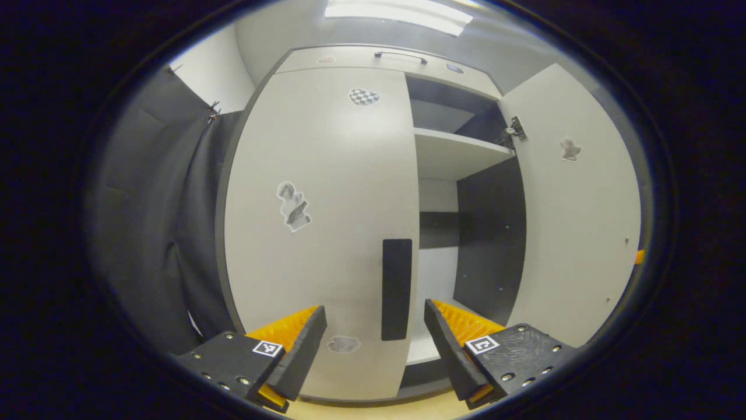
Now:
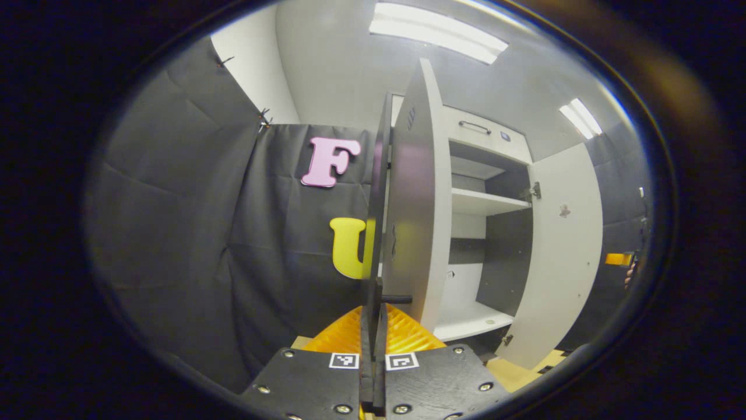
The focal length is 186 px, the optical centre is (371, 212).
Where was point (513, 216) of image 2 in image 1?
[492, 174]
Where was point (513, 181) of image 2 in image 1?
[484, 129]
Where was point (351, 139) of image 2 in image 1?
hidden
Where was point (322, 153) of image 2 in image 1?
hidden
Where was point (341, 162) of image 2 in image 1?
hidden
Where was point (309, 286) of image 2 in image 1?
hidden
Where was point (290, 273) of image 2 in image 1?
hidden
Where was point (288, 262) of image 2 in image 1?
hidden
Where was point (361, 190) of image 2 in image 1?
hidden
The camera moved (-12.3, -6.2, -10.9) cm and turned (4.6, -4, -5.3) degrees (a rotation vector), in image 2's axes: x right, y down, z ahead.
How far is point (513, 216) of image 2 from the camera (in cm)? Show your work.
Same point in image 1: (492, 174)
Lens distortion: too large to triangulate
Depth by eye ≈ 46.4 cm
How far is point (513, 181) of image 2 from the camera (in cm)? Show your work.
Same point in image 1: (484, 129)
Lens distortion: too large to triangulate
Depth by eye ≈ 46.8 cm
